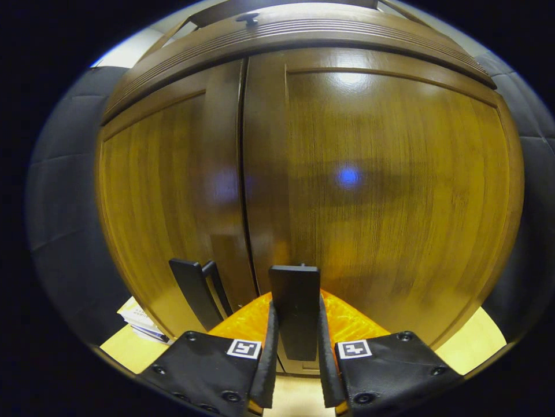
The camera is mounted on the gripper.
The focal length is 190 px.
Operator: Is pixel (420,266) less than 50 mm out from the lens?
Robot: No.
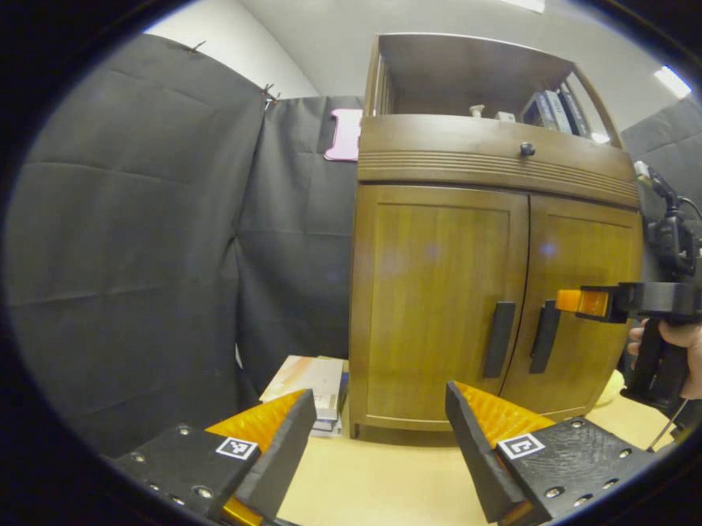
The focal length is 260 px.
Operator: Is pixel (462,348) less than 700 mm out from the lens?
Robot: Yes.
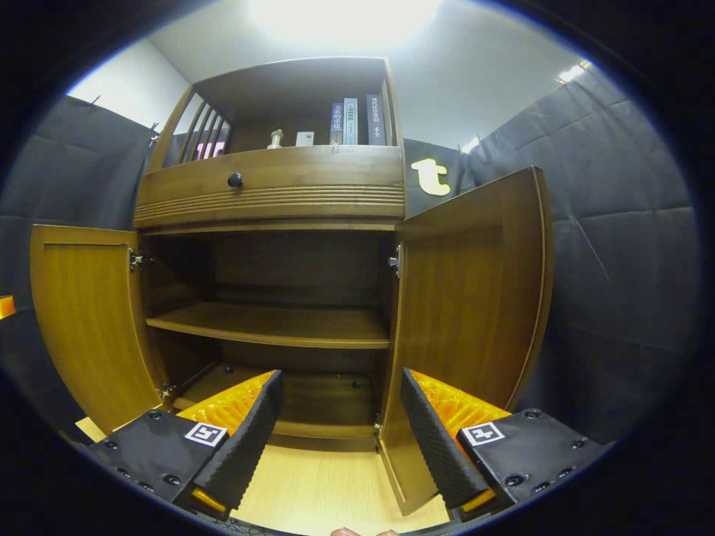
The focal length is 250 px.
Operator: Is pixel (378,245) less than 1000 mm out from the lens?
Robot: Yes.
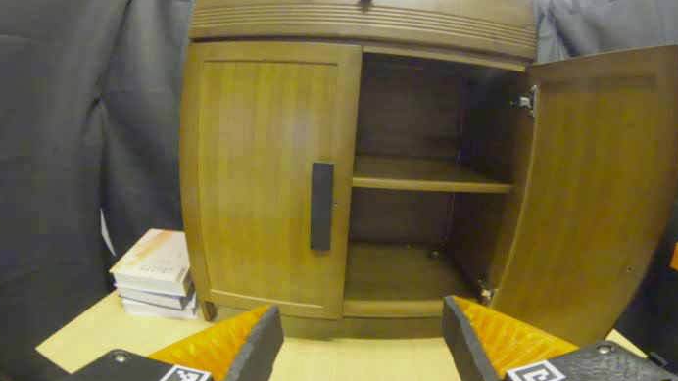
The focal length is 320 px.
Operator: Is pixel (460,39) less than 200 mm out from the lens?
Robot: No.
